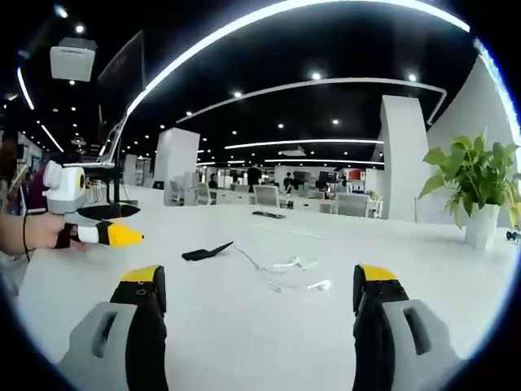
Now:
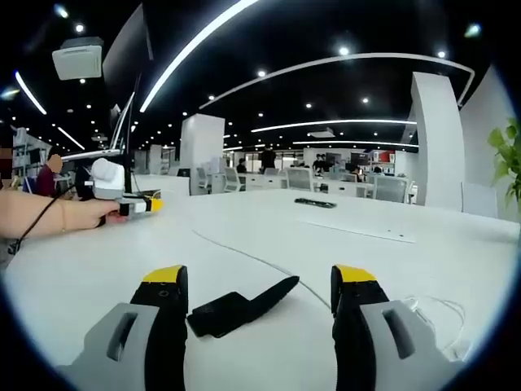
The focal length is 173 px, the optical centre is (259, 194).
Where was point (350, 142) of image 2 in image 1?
[321, 161]
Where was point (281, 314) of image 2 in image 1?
[223, 257]
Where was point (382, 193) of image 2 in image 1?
[345, 209]
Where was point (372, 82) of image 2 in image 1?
[343, 105]
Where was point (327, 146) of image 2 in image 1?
[298, 164]
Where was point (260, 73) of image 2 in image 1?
[235, 94]
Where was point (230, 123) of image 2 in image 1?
[205, 139]
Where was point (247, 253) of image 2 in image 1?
[211, 237]
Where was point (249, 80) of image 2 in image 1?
[225, 99]
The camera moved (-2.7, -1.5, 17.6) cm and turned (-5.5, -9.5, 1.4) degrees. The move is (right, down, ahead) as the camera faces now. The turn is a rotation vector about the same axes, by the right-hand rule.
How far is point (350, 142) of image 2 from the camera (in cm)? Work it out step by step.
In image 1: (321, 161)
Lens distortion: too large to triangulate
Depth ≈ 483.5 cm
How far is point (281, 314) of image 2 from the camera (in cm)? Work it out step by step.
In image 1: (223, 257)
Lens distortion: too large to triangulate
Depth ≈ 11.0 cm
